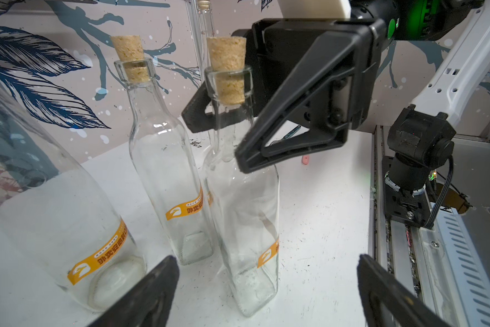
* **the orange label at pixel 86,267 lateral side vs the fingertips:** left
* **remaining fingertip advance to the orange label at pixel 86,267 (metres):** 0.061
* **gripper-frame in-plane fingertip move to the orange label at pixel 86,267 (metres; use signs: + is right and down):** (-0.183, 0.093)
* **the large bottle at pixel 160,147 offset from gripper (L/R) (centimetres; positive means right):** -10.6
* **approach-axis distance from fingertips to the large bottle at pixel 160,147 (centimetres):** 10.9
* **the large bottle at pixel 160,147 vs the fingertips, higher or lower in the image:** higher
